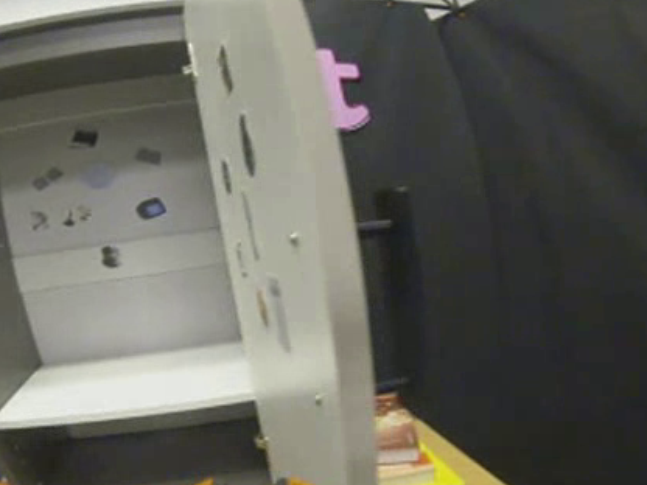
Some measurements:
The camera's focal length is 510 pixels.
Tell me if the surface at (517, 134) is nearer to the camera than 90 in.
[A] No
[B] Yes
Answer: B
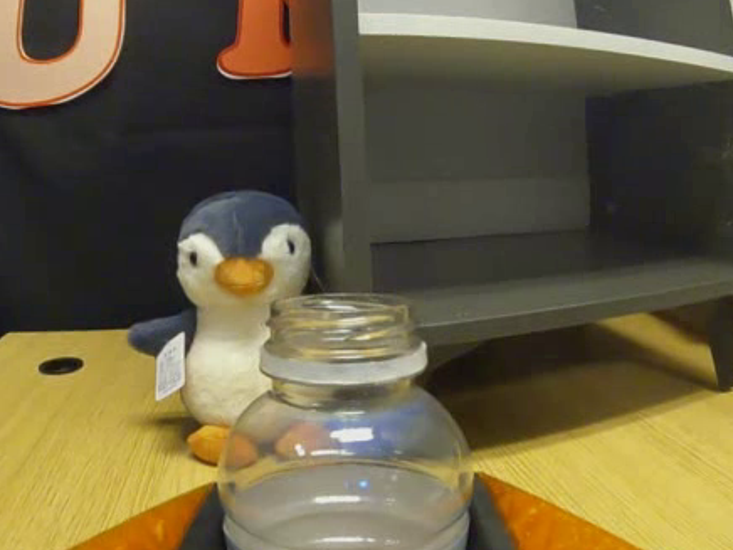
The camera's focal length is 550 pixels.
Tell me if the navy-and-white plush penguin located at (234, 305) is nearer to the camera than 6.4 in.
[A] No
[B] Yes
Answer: A
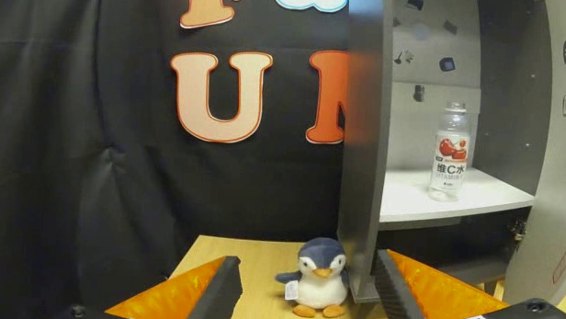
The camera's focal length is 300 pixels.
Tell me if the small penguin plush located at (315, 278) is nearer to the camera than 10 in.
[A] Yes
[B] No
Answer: B
